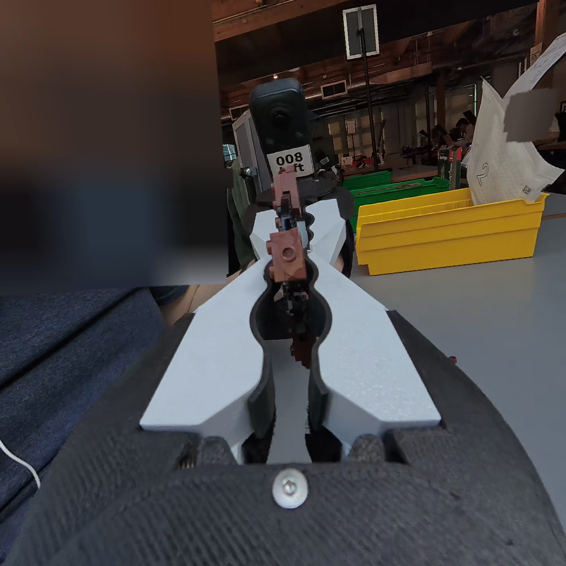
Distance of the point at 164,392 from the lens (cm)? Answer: 7.2 cm
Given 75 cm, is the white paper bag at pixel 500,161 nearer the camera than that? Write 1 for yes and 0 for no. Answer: 1
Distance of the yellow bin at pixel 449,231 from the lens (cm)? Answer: 48.4 cm
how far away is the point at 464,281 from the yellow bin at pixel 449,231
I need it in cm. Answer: 9.1 cm
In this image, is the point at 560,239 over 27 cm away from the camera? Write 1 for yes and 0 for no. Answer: 1
